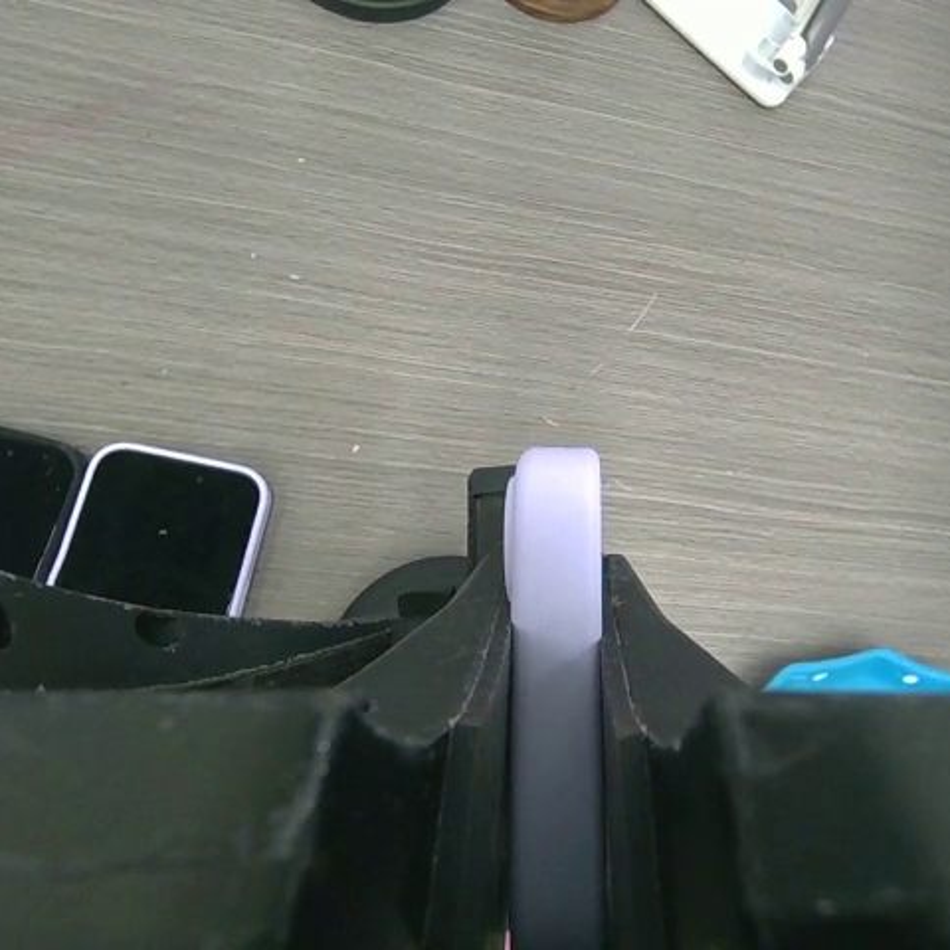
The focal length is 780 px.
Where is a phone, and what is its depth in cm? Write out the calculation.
Location: (165, 533)
Edge pixels: (74, 510), (258, 549)
Size in the image = sqrt((258 - 74)**2 + (549 - 510)**2) = 188 px
True size ~ 7.5 cm
Depth = focal length * true size / size in the image = 780 * 7.5 / 188 = 31.1 cm
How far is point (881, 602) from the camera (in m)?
0.41
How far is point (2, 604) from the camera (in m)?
0.11
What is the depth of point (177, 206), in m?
0.37
